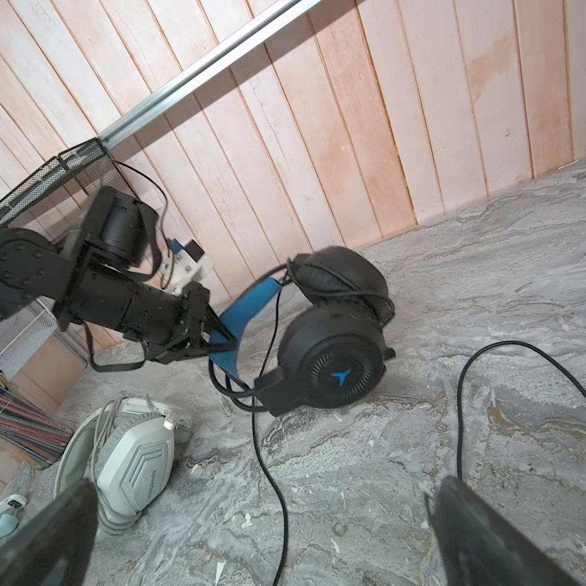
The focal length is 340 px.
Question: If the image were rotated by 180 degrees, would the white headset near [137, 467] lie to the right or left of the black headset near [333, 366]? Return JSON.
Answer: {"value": "right"}

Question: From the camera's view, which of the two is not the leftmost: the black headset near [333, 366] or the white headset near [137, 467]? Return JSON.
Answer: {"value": "the black headset"}

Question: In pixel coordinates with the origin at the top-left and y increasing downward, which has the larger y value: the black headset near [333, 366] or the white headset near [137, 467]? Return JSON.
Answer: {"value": "the white headset"}

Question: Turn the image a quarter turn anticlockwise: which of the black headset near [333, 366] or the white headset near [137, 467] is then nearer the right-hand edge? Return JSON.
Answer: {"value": "the white headset"}

